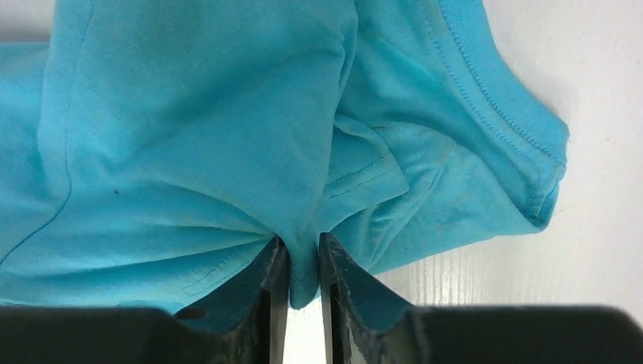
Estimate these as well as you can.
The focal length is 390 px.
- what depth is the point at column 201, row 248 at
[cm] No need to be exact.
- It's roughly 17 cm from the lens.
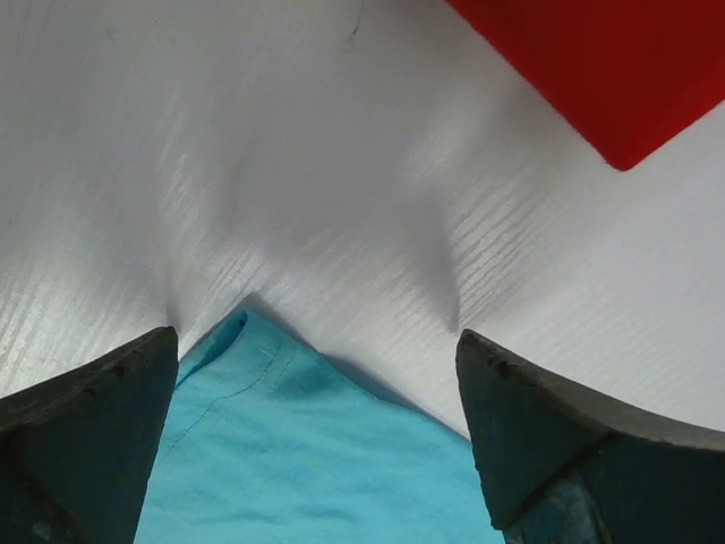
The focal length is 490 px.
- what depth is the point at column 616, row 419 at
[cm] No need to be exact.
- It's roughly 8 cm from the lens.
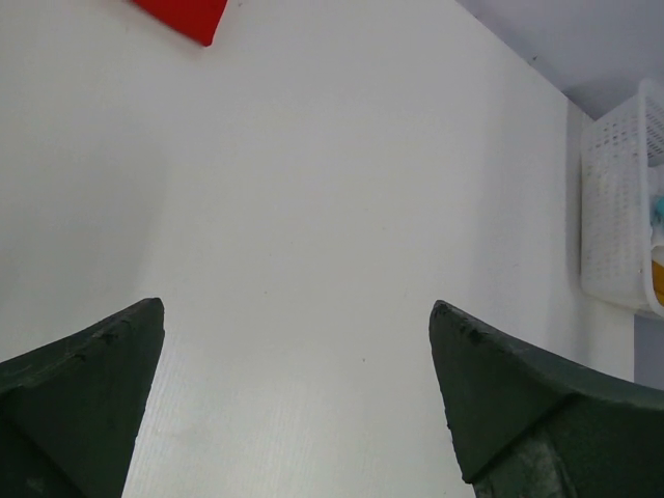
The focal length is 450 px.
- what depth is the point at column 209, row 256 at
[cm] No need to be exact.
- It's roughly 36 cm from the lens.
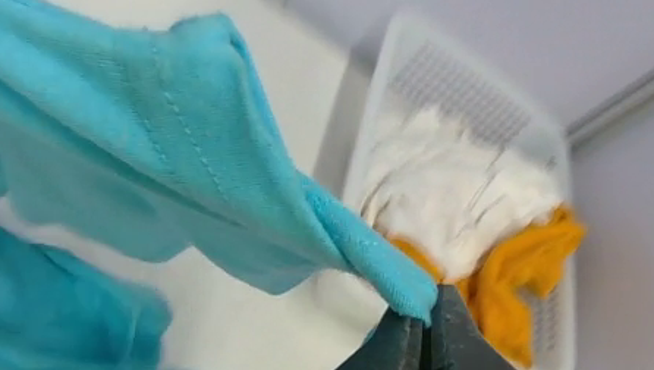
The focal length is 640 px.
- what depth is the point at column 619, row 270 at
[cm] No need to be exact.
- It's roughly 58 cm from the lens.
